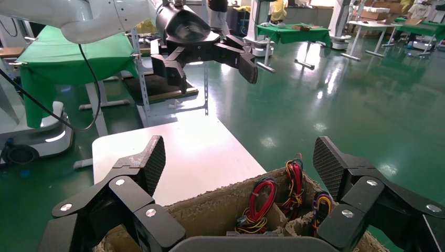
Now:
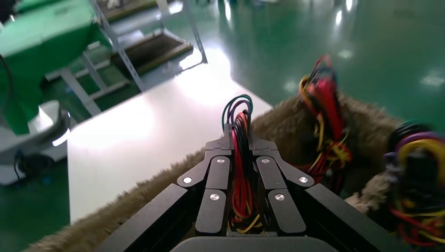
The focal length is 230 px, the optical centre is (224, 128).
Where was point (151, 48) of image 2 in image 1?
[162, 82]
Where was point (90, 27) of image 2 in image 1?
[127, 60]
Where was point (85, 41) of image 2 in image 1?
[119, 68]
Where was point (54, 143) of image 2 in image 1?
[47, 140]
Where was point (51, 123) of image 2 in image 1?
[53, 122]
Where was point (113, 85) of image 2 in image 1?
[114, 101]
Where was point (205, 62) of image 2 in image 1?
[206, 108]
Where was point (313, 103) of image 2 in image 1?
[290, 173]
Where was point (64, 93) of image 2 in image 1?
[61, 93]
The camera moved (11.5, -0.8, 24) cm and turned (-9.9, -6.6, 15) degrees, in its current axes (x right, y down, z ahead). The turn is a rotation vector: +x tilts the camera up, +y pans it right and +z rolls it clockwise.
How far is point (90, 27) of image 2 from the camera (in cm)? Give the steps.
Same point in image 1: (127, 60)
Lens distortion: small
Without the rotation = (127, 60) rotated by (9.9, 6.6, -15) degrees = (133, 44)
Disparity in x = 133 - 90 = 43 px
Pixels from centre = 133 - 224 = -91 px
Depth = (focal length * move right - pixels from centre * move ahead) / disparity = (230 * 11.5 - (-91) * 24) / 43 = (2645 - (-2184)) / 43 = 4829 / 43 = 112.3 cm
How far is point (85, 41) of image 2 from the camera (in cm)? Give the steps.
Same point in image 1: (119, 68)
Lens distortion: small
Without the rotation = (119, 68) rotated by (9.9, 6.6, -15) degrees = (128, 54)
Disparity in x = 128 - 85 = 43 px
Pixels from centre = 128 - 224 = -96 px
Depth = (focal length * move right - pixels from centre * move ahead) / disparity = (230 * 11.5 - (-96) * 24) / 43 = (2645 - (-2304)) / 43 = 4949 / 43 = 115.1 cm
